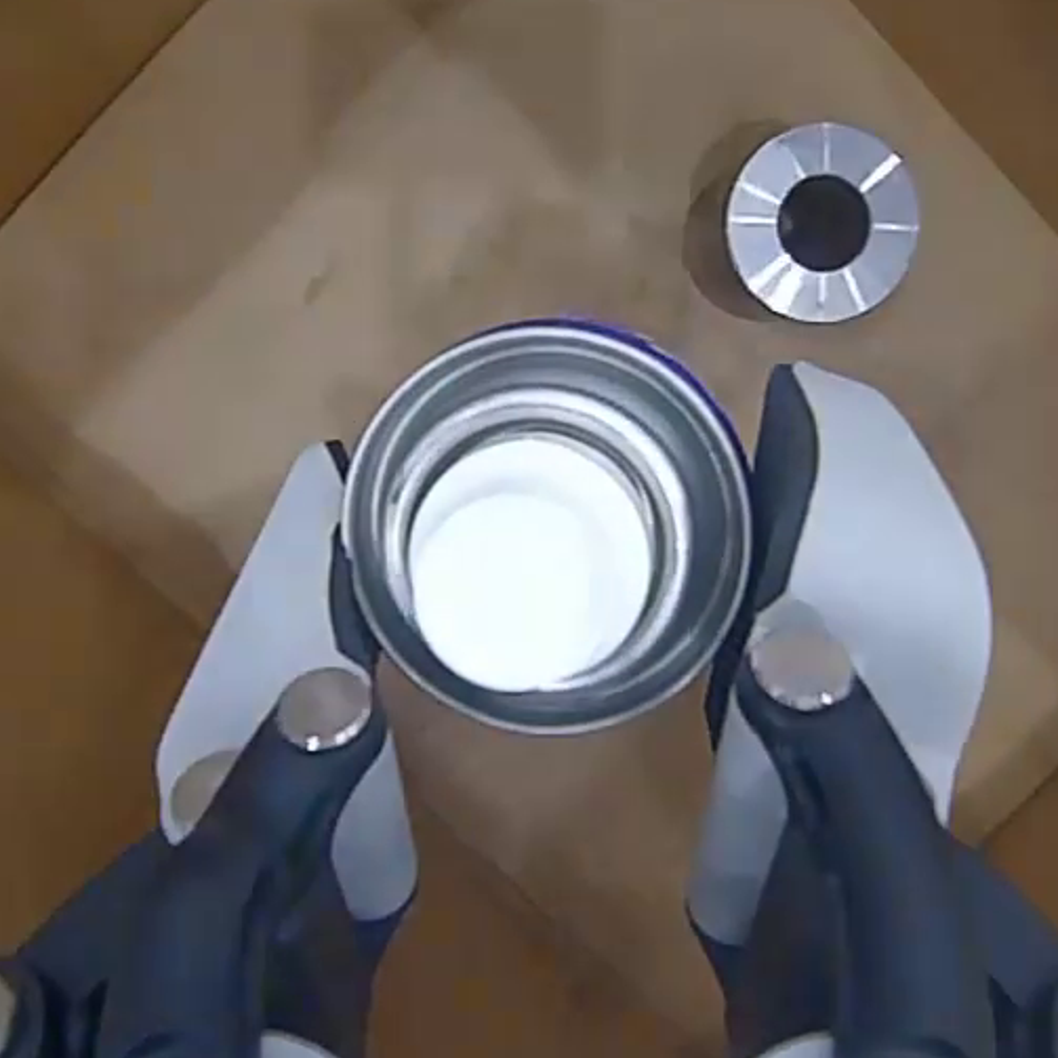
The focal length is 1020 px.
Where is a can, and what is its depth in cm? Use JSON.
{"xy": [543, 501], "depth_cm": 10.0}
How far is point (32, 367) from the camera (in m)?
0.246
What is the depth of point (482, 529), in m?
0.098
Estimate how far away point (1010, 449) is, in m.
0.261
